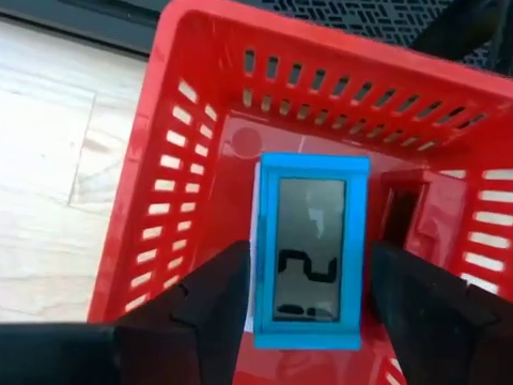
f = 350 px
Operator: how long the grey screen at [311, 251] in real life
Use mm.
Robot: 42 mm
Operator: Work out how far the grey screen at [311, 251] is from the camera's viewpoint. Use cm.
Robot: 10.4 cm
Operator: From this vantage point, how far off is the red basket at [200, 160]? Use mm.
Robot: 130 mm
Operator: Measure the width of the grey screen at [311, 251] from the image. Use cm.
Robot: 1.9 cm
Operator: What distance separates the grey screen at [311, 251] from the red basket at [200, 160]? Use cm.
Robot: 5.5 cm
